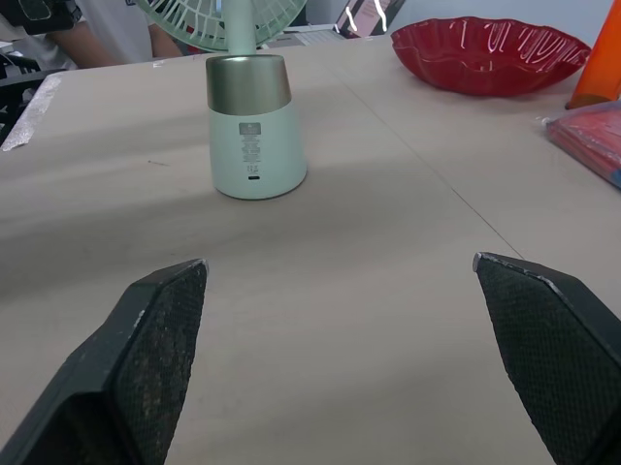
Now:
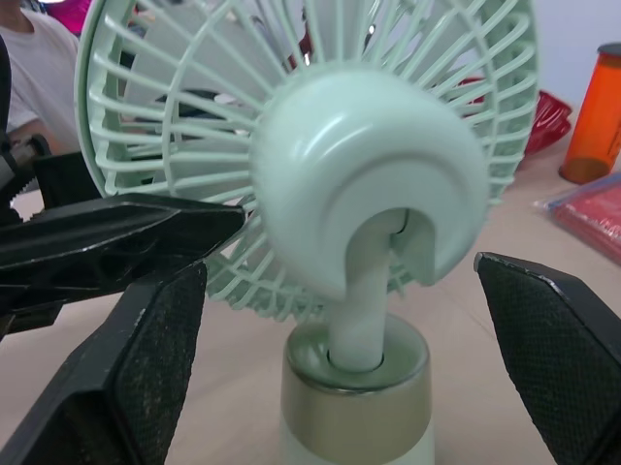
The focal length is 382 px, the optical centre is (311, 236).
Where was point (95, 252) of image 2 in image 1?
out of view
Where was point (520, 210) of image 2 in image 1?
[519, 127]
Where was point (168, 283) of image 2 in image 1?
on the gripper
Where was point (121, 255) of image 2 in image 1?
out of view
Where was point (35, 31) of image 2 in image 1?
out of view
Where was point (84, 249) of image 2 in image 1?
out of view
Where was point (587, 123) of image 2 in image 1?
[599, 51]
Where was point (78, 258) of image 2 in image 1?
out of view
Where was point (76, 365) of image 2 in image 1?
on the gripper
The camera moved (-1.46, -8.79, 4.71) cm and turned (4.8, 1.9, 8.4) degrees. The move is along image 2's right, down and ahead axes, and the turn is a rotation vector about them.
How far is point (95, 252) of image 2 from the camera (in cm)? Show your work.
Same point in image 1: out of view, so can't triangulate
Estimated depth ~ 8.8 cm
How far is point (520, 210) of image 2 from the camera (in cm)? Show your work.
Same point in image 1: (519, 127)
Lens distortion: small
Corrected for the turn = (519, 127) rotated by (-4.8, -1.9, -8.4) degrees = (483, 135)
Parallax in y = 135 - 210 = -75 px
Pixels from centre = 135 - 236 = -101 px
Depth = (focal length * move down - pixels from centre * move ahead) / parallax = (382 * (-8.79) - (-101) * 4.71) / (-75) = (-3357.78 - (-475.71)) / (-75) = -2882.07 / (-75) = 38.4 cm
